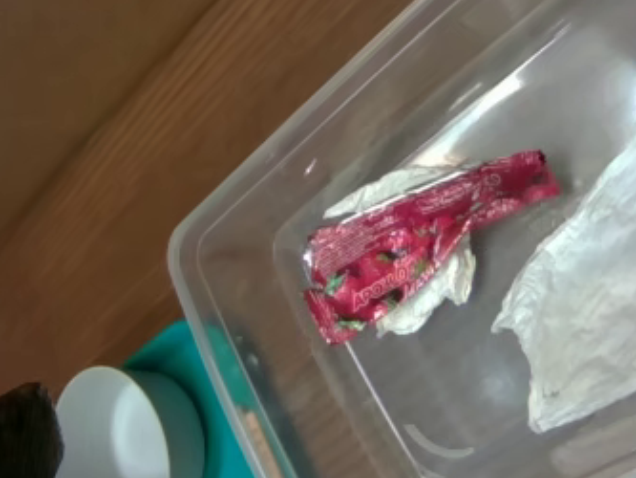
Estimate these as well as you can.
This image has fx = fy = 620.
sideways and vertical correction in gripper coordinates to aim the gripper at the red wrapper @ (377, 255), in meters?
0.012 right, then 0.088 down

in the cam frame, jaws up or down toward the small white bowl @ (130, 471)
down

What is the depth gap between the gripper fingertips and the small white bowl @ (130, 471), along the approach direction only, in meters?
0.257

